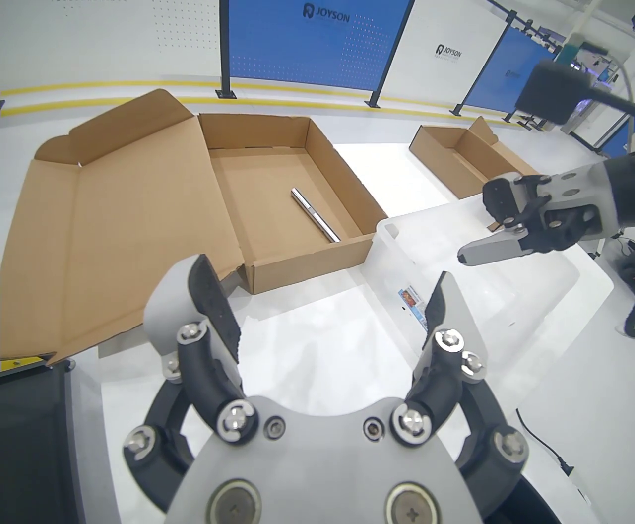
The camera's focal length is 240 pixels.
What's the camera depth reading for the spot at column 81, row 160? In centimeters, please.
Answer:
approximately 35.2cm
Depth of the white counter @ column 318, row 347 from the viewer? In centimeters, please.
Answer:
approximately 28.0cm
Camera-to-cardboard box @ column 258, row 208 range? In centimeters, please.
Answer:
approximately 38.7cm
How far into the scene is the spot at column 89, row 24, counting from the camera? In centimeters, please.
Answer:
approximately 115.7cm
Relative to the camera, is the spot at column 337, row 122 farther off than the spot at column 78, row 191? Return a boolean.
Answer:
true
Could you work out the distance between the white counter @ column 318, row 347 and the cardboard box @ column 258, row 208? In centimeters, please.
Answer:
approximately 23.9cm
Give me the range from the camera to the spot at column 174, row 15. In centimeters, please.
Answer:
approximately 131.1cm
Give me the depth of the spot at column 410, row 374. In centimeters, please.
Answer:
approximately 28.5cm
